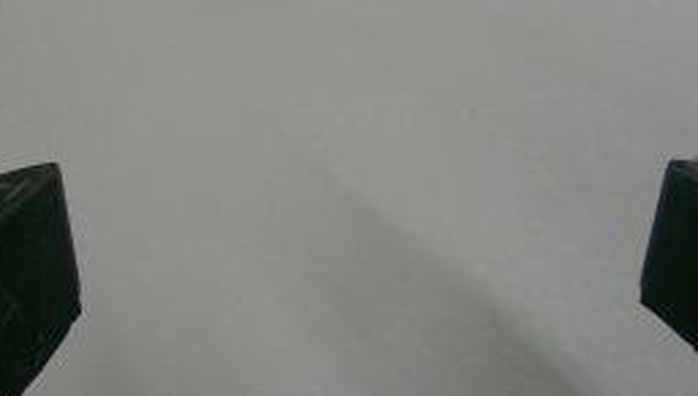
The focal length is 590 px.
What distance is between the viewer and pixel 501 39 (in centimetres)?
18.7

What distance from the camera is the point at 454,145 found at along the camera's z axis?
171 mm

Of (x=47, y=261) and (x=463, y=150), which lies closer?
(x=47, y=261)

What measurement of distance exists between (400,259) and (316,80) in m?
0.070

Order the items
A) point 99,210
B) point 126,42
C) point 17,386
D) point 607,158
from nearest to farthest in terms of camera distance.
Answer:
1. point 17,386
2. point 607,158
3. point 99,210
4. point 126,42

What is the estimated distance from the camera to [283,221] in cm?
16.8

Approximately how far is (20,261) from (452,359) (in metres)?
0.099

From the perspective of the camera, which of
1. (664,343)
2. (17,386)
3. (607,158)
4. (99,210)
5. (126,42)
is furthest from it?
(126,42)

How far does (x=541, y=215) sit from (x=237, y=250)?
82 mm

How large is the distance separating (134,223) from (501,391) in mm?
114

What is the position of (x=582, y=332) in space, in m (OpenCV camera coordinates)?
(0.053, 0.031, 0.138)

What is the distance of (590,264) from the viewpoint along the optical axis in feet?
0.479

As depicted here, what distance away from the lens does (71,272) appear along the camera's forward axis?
0.085 m

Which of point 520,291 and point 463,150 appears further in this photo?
point 463,150

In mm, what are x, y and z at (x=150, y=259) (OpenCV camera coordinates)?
(-58, 18, 170)

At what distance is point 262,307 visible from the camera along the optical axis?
0.156 metres

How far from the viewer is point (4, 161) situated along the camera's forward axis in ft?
0.662

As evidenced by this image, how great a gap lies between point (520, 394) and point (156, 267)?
0.103 m

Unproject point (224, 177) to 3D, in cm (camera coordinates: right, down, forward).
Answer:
(-3.9, -0.6, 18.0)

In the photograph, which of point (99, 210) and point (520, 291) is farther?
point (99, 210)

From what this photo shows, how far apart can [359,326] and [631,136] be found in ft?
0.290

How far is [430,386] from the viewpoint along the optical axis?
138mm

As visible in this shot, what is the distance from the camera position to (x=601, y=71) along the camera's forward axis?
0.570ft
